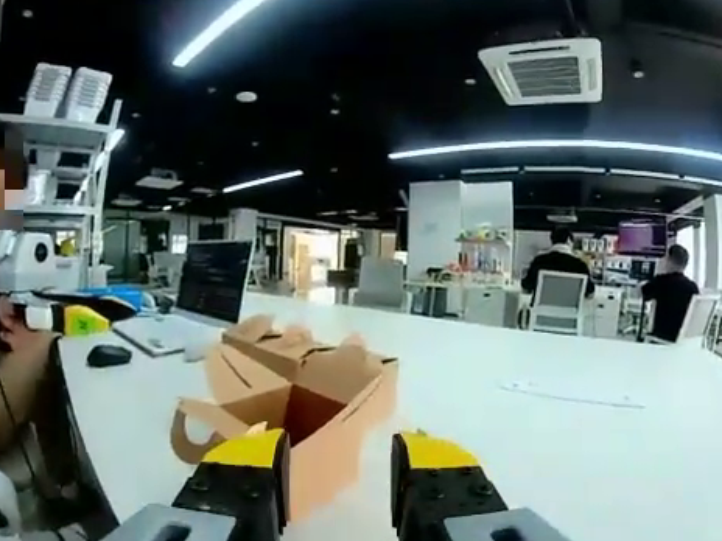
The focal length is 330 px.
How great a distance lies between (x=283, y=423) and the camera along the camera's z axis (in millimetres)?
325

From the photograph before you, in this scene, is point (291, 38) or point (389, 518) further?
point (291, 38)

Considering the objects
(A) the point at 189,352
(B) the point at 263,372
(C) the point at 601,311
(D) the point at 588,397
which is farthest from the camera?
(C) the point at 601,311

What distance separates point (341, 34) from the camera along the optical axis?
2060mm

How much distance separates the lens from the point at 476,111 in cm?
305.7

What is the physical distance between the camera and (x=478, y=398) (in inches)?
19.81

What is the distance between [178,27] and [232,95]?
4.002 feet

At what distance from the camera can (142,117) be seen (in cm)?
302.9

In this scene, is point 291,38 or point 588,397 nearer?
point 588,397

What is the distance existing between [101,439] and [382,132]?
417.0 centimetres

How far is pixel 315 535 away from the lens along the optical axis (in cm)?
20.1

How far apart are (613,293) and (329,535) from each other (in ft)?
10.830

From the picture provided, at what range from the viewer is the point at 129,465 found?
0.765 feet

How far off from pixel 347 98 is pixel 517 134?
2.046 m

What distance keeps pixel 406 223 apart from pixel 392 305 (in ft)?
9.370

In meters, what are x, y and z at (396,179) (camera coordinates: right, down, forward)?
(0.634, -1.619, 5.667)

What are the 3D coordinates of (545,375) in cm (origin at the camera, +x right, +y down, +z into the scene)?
(39.6, 21.9, 59.4)

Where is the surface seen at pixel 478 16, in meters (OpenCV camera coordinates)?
(0.852, -1.773, 1.665)

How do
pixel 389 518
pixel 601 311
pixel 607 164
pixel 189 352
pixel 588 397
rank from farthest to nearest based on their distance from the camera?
1. pixel 607 164
2. pixel 601 311
3. pixel 189 352
4. pixel 588 397
5. pixel 389 518

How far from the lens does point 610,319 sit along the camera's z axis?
7.806ft

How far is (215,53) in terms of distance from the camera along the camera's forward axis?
2.173 metres

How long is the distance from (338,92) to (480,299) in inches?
99.61

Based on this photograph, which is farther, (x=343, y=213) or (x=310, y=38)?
(x=343, y=213)
